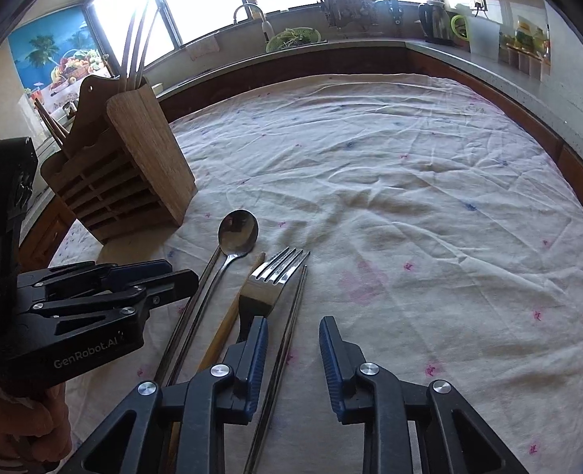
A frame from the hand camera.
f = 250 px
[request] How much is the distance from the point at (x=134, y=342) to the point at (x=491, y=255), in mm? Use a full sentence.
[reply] The direct distance between the point at (x=134, y=342) and the point at (x=491, y=255) works out to 202 mm.
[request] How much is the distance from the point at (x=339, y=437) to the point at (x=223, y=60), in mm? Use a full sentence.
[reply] The direct distance between the point at (x=339, y=437) and the point at (x=223, y=60) works out to 1855 mm.
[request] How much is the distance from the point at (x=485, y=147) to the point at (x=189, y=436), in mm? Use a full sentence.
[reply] The direct distance between the point at (x=485, y=147) and the point at (x=189, y=436) works out to 319 mm.
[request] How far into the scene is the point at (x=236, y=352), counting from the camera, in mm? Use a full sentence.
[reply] The point at (x=236, y=352) appears at a camera distance of 86 mm.
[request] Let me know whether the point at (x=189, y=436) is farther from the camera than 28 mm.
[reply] yes
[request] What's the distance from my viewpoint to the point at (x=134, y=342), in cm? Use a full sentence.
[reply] The camera sees the point at (x=134, y=342) at a depth of 7.9 cm.
